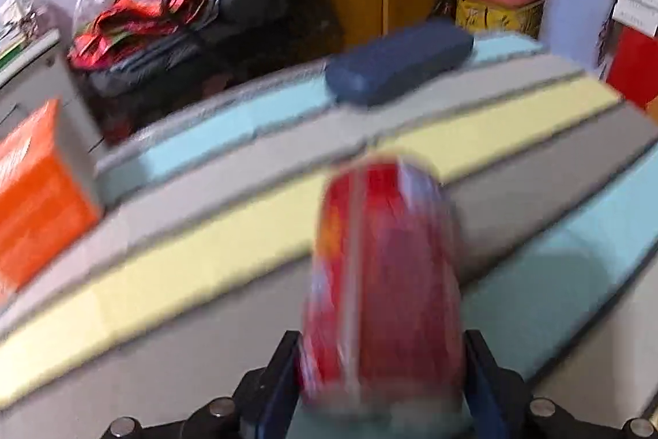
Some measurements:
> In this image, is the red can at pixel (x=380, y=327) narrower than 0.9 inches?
No.
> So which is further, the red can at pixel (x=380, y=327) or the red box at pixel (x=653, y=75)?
The red box.
